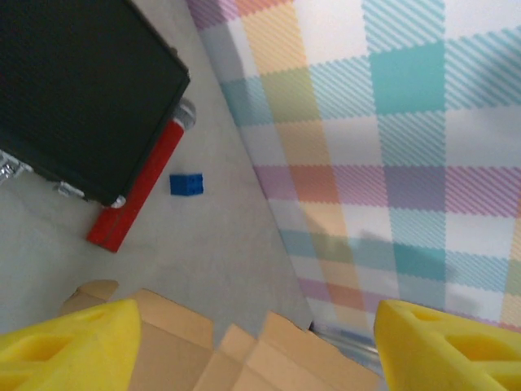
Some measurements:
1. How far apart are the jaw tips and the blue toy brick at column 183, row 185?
Around 40 centimetres to the blue toy brick at column 183, row 185.
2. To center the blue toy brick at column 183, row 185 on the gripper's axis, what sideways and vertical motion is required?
To line the gripper up with the blue toy brick at column 183, row 185 in its own frame, it should move 11 centimetres to the left and 12 centimetres down.
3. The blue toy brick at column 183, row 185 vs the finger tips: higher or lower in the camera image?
In the camera image, the blue toy brick at column 183, row 185 appears higher than the finger tips.
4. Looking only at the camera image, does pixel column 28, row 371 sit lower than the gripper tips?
Yes.
